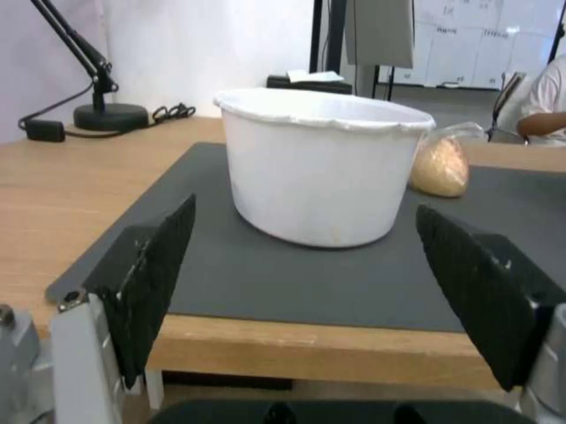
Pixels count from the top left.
Which is the far one, the spot at pixel x=129, y=367 or the bowl at pixel x=324, y=165? bowl at pixel x=324, y=165
Which is the more distant of the spot at pixel x=349, y=327 and the spot at pixel x=504, y=251? spot at pixel x=349, y=327
From this vantage point, how far off is the spot at pixel x=506, y=260 in inches? Number only. 3.3
Pick the nearer of the spot at pixel x=109, y=198 and the spot at pixel x=416, y=293. spot at pixel x=416, y=293
Please report the distance between the lens and the spot at pixel x=303, y=363. I need it in inches. Number only. 8.3
Measure the straight-line distance from the spot at pixel x=416, y=293 to the bowl at pixel x=324, y=165. I need it in inches. Number only. 4.5
How far is the spot at pixel x=109, y=198 from the spot at pixel x=129, y=367 in inches? Number only. 12.5
